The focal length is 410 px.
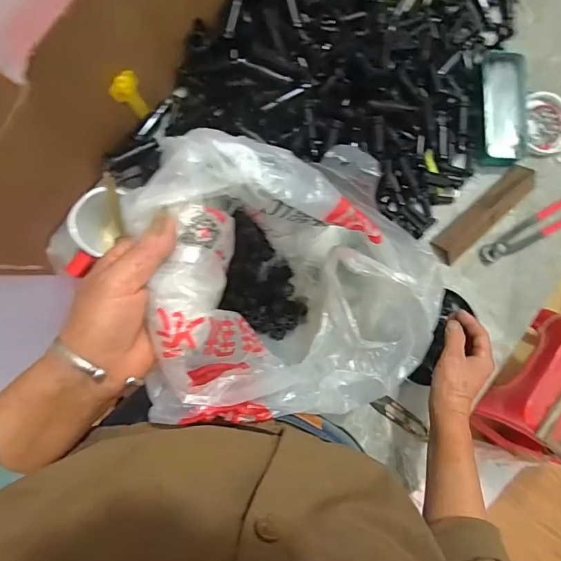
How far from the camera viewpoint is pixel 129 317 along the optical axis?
283 millimetres

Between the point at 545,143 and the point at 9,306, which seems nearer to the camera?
the point at 9,306

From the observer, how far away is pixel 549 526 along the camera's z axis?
4.801 feet

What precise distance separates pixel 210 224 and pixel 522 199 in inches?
20.81

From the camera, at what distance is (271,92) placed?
1.790 feet

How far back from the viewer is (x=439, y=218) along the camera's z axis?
595 mm

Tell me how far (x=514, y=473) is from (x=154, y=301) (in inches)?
67.21

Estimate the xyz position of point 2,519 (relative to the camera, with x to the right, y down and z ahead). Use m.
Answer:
(-0.113, 0.099, 0.178)

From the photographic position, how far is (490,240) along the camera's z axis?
59.1cm

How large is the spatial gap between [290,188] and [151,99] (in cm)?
33.1

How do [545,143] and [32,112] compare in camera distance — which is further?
[545,143]

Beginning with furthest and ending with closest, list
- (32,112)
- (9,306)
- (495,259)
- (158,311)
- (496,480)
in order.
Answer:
1. (496,480)
2. (495,259)
3. (9,306)
4. (32,112)
5. (158,311)

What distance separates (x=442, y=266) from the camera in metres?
0.596

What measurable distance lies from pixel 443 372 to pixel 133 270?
370mm

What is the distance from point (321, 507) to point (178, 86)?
55.9 centimetres

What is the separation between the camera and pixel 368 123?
21.80 inches

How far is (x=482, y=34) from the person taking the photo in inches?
24.50

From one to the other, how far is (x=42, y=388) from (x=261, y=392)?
6.16 inches

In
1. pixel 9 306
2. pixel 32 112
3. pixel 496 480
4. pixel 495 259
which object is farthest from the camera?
pixel 496 480

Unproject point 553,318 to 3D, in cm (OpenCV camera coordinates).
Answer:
(70.2, 9.8, 99.2)

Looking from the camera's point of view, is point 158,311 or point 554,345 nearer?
point 158,311

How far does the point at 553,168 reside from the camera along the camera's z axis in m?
0.626

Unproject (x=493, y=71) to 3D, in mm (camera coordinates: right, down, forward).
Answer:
(316, -305, 597)
